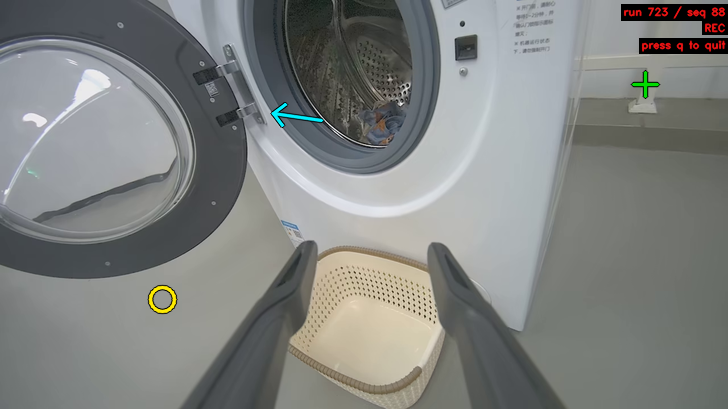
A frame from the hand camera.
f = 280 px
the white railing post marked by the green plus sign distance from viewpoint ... 739 mm
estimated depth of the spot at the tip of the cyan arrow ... 496 mm
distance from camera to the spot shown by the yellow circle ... 762 mm
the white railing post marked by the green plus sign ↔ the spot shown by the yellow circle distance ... 1485 mm
